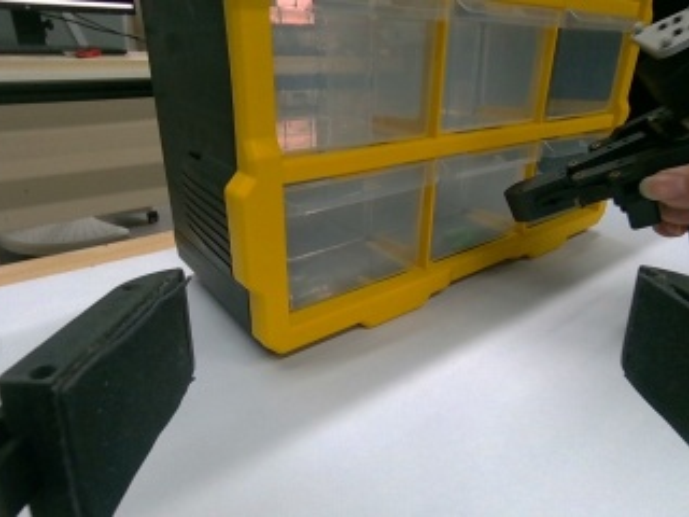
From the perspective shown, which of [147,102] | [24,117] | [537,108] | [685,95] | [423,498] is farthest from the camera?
[147,102]

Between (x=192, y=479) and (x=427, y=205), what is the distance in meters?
0.216

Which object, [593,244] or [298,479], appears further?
[593,244]

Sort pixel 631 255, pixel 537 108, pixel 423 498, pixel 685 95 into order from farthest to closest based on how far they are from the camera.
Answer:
pixel 631 255
pixel 537 108
pixel 685 95
pixel 423 498

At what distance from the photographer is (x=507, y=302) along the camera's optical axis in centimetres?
34.9

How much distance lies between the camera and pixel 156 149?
133.6 centimetres

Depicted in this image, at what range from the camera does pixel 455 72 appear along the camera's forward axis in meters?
0.302

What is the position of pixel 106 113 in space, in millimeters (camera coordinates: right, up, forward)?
(-621, 380, 1232)

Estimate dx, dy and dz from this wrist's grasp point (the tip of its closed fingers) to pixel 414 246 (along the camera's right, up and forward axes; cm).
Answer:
(3.8, 1.6, 22.4)

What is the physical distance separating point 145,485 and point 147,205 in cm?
130.6

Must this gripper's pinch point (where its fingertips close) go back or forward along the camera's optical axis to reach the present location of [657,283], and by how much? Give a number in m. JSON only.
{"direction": "back", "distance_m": 0.024}

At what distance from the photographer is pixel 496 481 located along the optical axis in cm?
20.6

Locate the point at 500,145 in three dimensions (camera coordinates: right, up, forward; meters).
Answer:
(0.116, 0.084, 0.345)

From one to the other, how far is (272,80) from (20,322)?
0.812 feet

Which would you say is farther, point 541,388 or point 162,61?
point 162,61

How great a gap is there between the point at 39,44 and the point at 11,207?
645 mm

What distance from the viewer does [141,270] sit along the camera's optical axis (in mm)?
391

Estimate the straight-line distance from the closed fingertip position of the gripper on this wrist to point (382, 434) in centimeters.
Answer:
14.2

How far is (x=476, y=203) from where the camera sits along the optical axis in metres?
0.368

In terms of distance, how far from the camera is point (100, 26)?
1.638 metres

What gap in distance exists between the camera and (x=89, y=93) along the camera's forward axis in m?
0.921

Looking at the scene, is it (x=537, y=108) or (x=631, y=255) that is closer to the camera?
(x=537, y=108)

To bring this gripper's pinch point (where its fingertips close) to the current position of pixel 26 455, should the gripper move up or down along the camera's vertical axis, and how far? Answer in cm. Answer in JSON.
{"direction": "down", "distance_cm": 1.6}

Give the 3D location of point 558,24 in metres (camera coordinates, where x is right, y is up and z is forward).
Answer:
(0.155, 0.169, 0.333)

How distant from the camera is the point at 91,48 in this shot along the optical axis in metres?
1.337

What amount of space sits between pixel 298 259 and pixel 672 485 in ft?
0.705

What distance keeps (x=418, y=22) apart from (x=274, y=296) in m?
0.178
